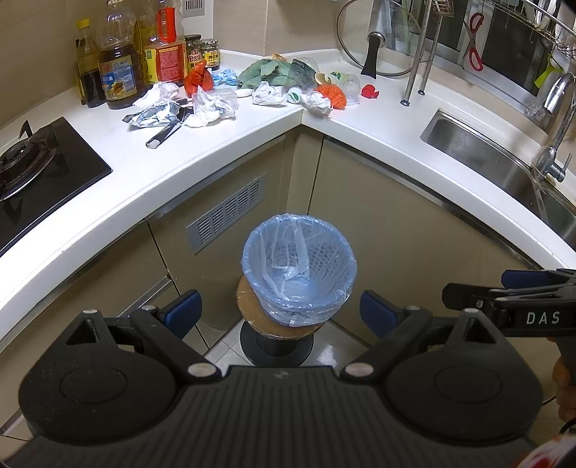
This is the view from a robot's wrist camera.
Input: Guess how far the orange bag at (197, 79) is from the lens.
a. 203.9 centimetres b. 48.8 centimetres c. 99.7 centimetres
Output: b.
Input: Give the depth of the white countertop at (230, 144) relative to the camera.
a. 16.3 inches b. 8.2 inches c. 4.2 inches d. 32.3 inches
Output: a.
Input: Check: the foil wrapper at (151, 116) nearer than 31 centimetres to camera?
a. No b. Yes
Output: a.
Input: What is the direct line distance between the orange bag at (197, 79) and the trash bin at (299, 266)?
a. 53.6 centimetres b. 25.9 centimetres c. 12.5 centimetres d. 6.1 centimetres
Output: a.
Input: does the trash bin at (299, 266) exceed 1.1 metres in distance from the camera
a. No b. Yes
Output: a.
